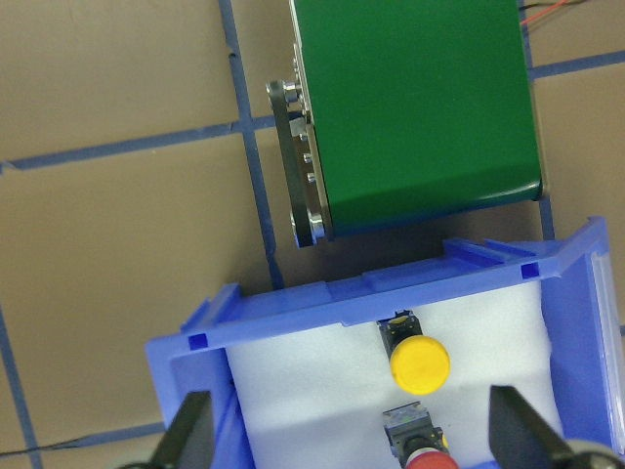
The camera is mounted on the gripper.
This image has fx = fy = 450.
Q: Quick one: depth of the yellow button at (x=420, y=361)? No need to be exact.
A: ~33 centimetres
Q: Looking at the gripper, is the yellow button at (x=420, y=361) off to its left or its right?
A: right
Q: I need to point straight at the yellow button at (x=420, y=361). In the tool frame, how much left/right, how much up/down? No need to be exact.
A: right by 6 centimetres; down by 5 centimetres
